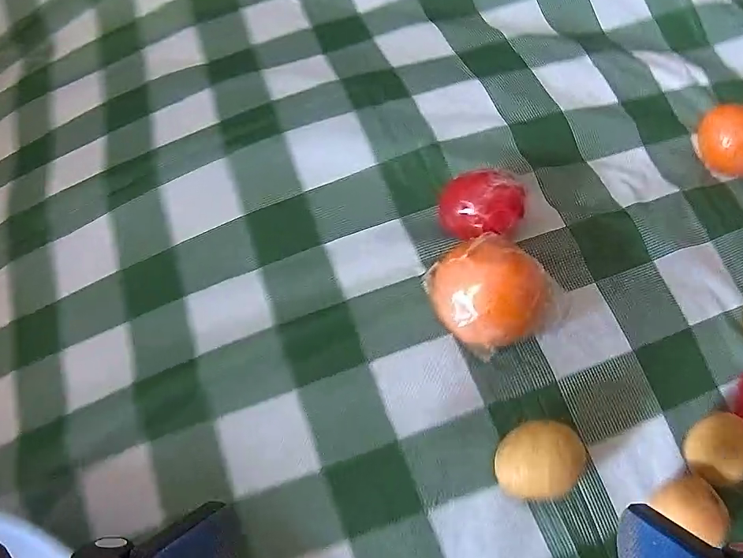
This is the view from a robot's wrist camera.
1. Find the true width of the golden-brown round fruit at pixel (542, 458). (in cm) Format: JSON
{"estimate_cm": 2.9}
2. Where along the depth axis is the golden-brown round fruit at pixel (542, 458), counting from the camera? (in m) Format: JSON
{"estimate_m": 0.177}
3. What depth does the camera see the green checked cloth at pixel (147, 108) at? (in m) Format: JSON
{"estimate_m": 0.254}
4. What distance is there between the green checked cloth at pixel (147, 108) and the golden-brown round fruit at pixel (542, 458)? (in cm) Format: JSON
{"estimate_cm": 25.2}
